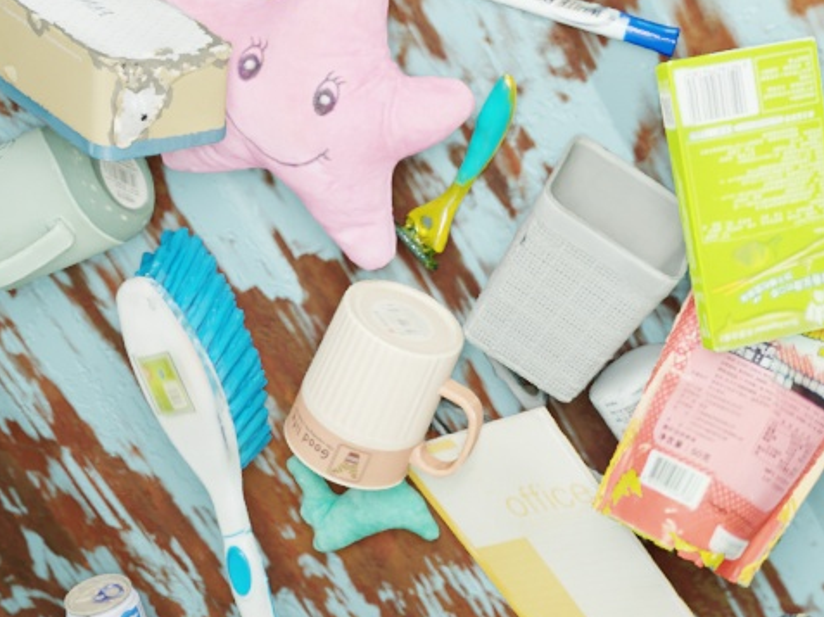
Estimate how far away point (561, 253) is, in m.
0.869
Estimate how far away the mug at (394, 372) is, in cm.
98.4
